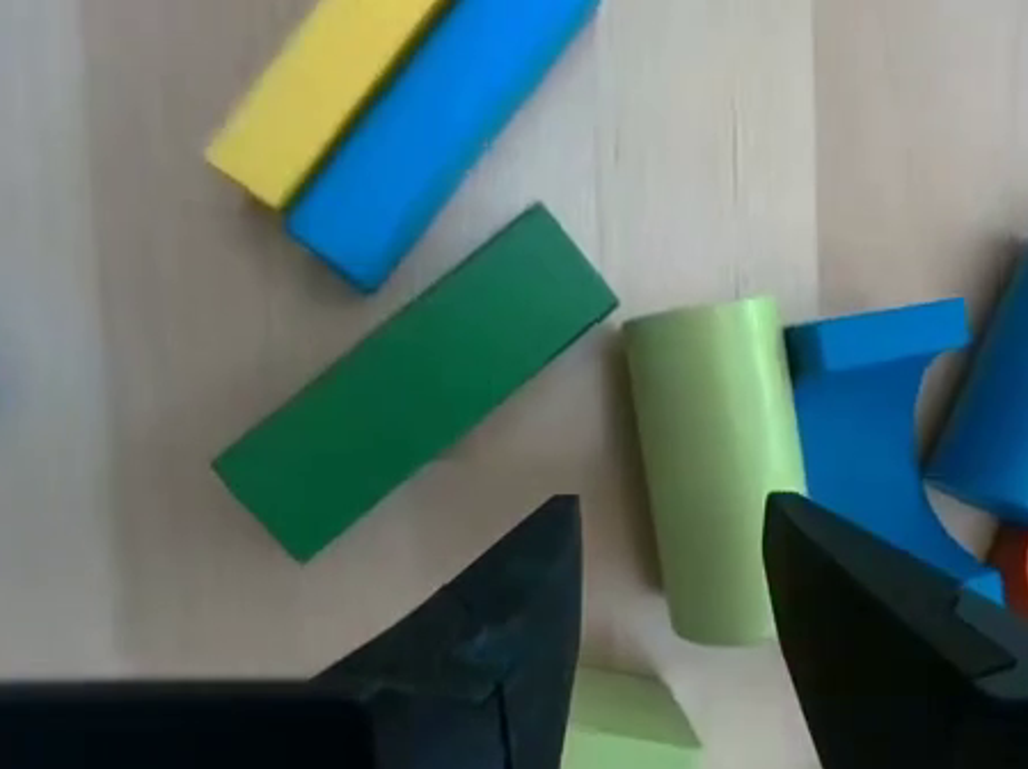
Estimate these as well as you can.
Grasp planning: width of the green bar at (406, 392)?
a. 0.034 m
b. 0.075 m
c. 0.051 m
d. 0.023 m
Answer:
d.
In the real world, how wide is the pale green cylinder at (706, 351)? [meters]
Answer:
0.028 m.
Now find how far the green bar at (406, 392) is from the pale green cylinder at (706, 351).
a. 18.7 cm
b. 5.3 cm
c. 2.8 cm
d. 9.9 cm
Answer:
b.
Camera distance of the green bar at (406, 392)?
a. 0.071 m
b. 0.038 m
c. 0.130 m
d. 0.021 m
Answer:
c.
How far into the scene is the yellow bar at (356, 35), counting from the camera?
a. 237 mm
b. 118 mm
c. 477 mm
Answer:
b.
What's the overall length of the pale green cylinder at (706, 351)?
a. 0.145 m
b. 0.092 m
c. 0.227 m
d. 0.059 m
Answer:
d.
